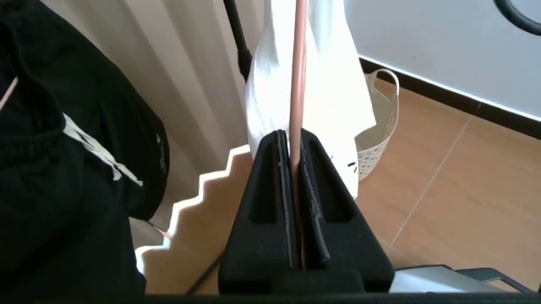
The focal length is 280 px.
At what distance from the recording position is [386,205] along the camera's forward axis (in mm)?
1128

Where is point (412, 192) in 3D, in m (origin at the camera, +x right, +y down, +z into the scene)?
(0.602, 0.185, 1.137)

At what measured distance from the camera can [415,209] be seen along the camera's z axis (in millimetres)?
1097

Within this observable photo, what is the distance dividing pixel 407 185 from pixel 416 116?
0.368 meters

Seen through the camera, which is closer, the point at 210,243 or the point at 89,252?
the point at 89,252

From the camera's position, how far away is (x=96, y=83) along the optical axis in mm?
463

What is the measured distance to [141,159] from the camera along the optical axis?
0.544 m

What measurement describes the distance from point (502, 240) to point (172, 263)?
1.261 meters

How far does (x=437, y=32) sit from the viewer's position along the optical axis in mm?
1085

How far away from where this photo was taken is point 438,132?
1255mm

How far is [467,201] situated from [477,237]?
0.145 m

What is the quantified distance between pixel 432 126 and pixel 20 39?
142.8 centimetres

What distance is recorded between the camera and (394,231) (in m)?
1.067

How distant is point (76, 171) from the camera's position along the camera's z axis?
0.347 meters

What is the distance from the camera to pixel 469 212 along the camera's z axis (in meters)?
1.052

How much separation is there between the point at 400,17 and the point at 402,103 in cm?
41.0

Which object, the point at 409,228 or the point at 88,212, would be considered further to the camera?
the point at 409,228

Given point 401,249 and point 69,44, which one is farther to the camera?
point 401,249

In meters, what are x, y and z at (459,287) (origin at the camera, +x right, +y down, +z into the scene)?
(0.513, 0.374, 0.722)

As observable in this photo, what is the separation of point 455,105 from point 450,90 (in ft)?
0.283

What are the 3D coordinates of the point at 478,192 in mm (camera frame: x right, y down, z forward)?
(845, 175, 1084)
